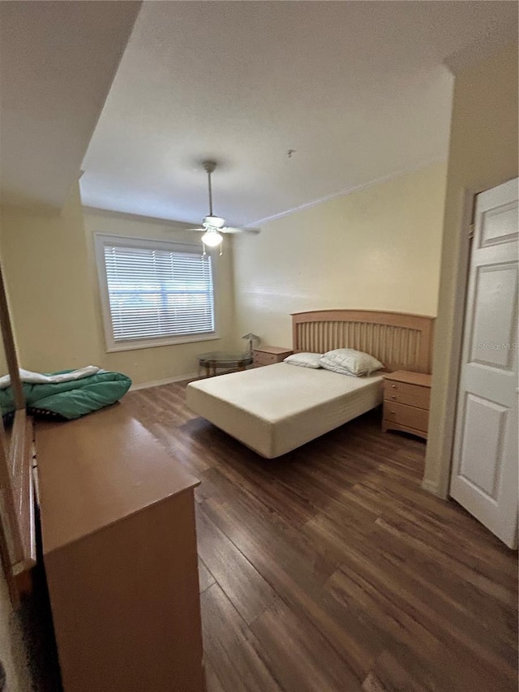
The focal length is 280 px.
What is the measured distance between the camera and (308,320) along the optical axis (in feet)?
13.3

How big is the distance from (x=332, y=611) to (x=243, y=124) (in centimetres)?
292

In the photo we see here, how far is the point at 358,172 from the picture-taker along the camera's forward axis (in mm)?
2861

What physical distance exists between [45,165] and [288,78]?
1.54 metres

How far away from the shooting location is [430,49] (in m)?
1.45

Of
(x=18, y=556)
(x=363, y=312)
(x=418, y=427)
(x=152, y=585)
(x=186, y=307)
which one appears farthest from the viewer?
(x=186, y=307)

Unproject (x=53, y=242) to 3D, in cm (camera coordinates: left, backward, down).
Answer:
(194, -262, -97)

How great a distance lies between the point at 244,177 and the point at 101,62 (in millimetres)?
2117

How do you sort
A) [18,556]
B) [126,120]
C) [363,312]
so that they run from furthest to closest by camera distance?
[363,312] > [126,120] > [18,556]

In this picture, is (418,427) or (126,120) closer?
(126,120)

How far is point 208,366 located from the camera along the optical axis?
4.59 m

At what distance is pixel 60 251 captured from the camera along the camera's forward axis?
2660mm

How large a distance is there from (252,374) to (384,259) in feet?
6.58

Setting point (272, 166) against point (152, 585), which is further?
point (272, 166)

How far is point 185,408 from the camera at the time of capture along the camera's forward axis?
3553 millimetres

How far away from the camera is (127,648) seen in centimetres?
79

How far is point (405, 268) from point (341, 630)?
3011 mm

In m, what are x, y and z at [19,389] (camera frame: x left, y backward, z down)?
(1.16, -1.34, 0.21)

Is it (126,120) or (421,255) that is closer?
(126,120)

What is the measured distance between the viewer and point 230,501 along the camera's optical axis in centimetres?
191

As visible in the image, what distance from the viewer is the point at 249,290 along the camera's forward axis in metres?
5.07

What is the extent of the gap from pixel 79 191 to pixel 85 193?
0.82 m

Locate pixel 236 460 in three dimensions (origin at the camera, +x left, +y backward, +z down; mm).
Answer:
(197, -2385, 976)
